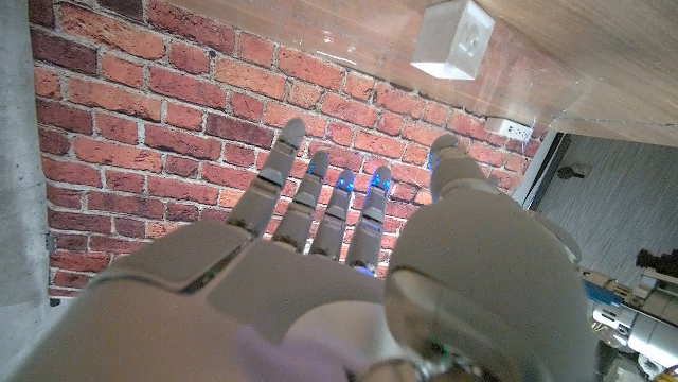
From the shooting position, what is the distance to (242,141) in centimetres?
69.9

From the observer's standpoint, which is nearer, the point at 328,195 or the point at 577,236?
the point at 328,195

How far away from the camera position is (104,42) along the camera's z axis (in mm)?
556

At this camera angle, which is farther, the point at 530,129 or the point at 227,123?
the point at 530,129

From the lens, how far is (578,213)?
1602 mm

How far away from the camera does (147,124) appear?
2.079ft

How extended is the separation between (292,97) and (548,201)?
2.06 m

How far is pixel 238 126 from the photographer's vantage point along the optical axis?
68.3cm

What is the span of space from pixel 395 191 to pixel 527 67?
56.3cm

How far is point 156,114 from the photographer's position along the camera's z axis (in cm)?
62.9

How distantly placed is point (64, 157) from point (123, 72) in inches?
10.58

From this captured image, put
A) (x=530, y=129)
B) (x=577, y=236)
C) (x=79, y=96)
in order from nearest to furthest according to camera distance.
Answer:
(x=79, y=96), (x=530, y=129), (x=577, y=236)

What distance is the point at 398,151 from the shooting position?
81.9 centimetres

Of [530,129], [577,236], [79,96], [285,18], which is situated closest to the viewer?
[285,18]

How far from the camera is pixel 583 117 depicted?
1.655 ft

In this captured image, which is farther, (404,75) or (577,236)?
(577,236)

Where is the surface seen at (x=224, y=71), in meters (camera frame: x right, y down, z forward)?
(-0.317, -0.314, 0.628)

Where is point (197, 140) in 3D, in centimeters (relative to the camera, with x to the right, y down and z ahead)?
(-41.5, -15.5, 67.4)

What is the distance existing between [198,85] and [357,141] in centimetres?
46.8

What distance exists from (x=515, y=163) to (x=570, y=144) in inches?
47.96

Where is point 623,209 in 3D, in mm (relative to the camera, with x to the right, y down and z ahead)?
(1683, 56, 1416)

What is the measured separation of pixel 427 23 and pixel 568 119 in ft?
1.76

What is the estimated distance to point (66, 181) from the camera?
641 mm
